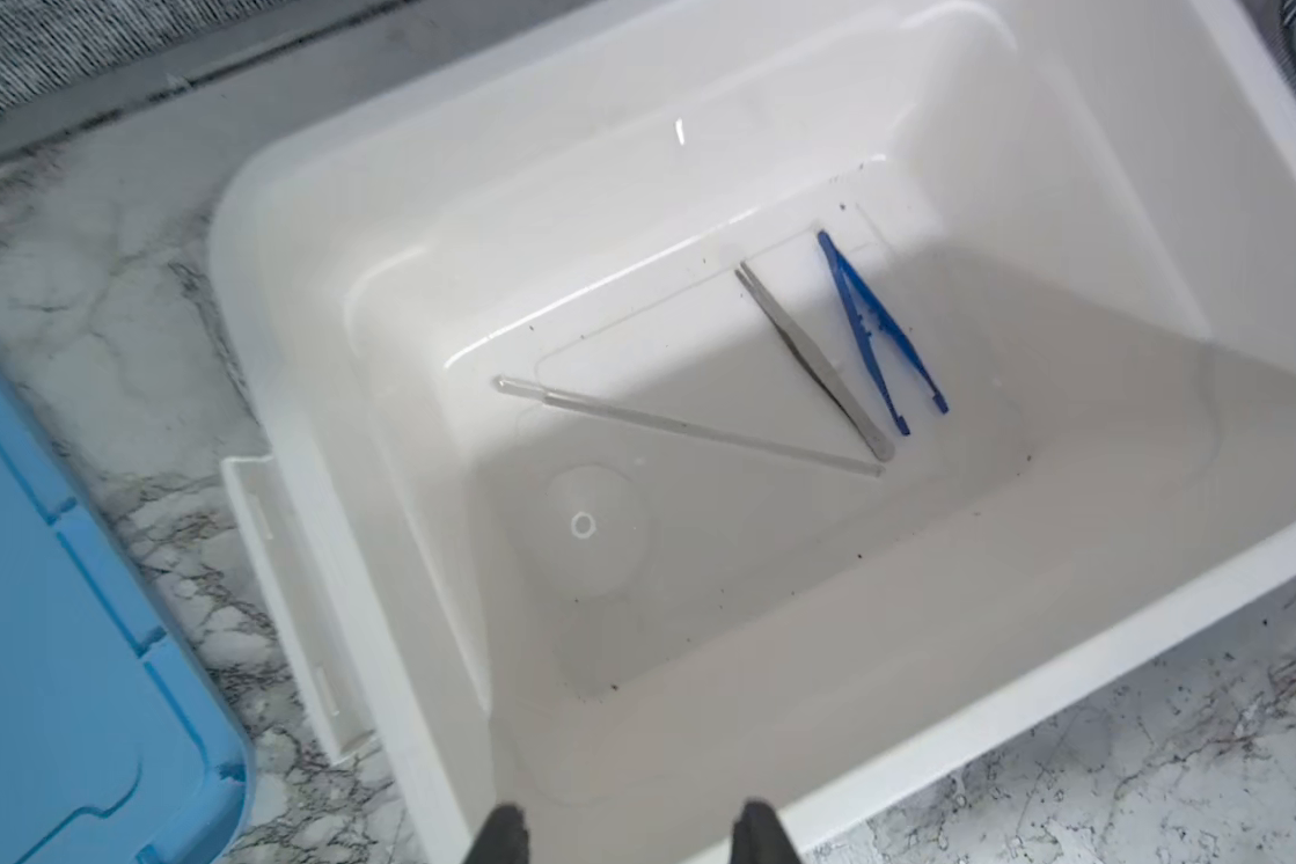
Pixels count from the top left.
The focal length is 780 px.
1. Point to the silver tweezers.
(813, 363)
2. Where in the image can you see the white bin?
(1164, 116)
